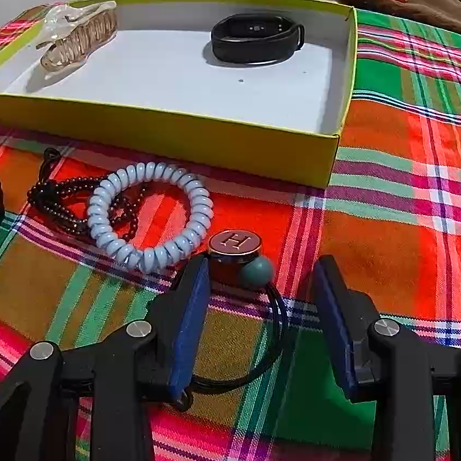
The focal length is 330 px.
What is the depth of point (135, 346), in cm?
6.8
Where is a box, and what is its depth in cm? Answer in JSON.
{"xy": [154, 91], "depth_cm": 20.1}
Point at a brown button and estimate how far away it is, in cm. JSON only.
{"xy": [233, 244], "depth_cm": 11.8}
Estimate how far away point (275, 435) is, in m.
0.088
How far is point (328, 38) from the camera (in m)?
0.233
